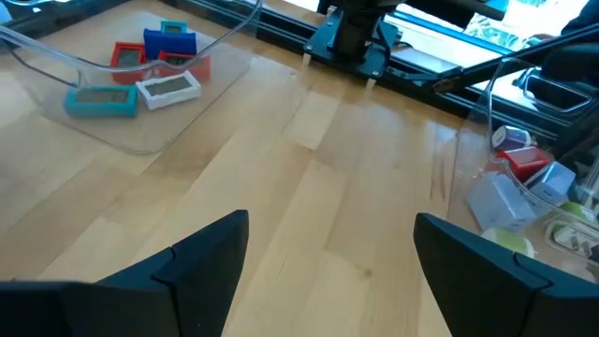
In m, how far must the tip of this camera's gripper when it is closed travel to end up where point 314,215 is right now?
0.194

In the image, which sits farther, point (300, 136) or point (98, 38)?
point (98, 38)

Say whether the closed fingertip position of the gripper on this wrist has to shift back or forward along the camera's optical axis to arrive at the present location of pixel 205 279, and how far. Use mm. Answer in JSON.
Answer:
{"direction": "back", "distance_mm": 38}

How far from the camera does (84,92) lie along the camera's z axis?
0.257 meters

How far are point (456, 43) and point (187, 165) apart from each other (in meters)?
0.623

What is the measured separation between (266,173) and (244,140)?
0.052 m

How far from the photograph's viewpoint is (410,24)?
66.4cm

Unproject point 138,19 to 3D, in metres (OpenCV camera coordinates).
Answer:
(-0.251, -0.233, 0.459)

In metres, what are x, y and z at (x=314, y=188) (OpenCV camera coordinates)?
(0.012, 0.018, 0.324)

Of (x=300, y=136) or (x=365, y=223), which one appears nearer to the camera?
(x=365, y=223)

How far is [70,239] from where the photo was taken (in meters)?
0.241

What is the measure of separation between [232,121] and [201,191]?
0.352 ft

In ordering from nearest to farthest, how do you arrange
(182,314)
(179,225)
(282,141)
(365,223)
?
(182,314)
(179,225)
(365,223)
(282,141)

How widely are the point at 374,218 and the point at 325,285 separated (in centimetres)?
9.2

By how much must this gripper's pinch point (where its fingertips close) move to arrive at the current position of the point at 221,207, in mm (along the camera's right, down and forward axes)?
(-87, 15, 178)

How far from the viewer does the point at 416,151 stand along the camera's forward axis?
0.398 m

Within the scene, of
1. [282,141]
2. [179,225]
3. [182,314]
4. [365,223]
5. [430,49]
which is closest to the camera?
[182,314]

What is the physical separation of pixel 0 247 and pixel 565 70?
51.5 centimetres

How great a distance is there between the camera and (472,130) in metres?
0.424

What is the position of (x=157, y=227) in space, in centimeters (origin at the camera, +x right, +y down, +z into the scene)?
(-12.6, 4.8, 26.2)

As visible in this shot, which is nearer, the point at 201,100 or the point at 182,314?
the point at 182,314

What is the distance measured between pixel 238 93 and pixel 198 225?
199mm

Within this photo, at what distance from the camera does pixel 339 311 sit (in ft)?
0.813

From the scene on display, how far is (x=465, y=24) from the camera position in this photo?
672mm

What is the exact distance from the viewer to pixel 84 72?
0.222m

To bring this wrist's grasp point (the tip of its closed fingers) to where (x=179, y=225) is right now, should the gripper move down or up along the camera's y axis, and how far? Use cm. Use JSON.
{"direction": "down", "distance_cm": 2.8}

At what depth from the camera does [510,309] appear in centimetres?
6.2
